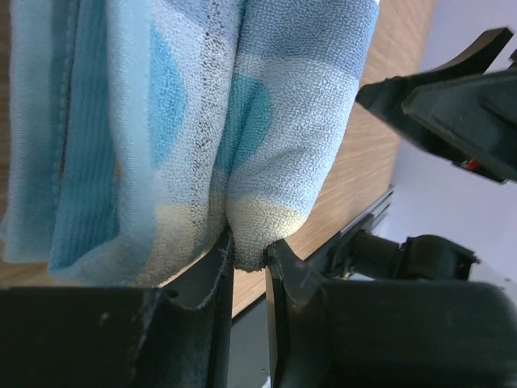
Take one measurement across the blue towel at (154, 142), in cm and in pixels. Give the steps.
Real size ≈ 11.3 cm
Edges: (11, 142), (340, 142)
Size in pixels = 340 - 11 = 329 px
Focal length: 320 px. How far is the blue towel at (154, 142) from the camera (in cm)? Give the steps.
Depth = focal length · real size / size in pixels = 320 · 11.3 / 329 = 11.0 cm
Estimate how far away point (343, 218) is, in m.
0.43
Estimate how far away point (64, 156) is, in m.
0.10
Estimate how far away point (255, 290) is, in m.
0.25
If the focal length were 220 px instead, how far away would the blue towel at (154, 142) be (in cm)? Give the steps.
Depth = focal length · real size / size in pixels = 220 · 11.3 / 329 = 7.6 cm
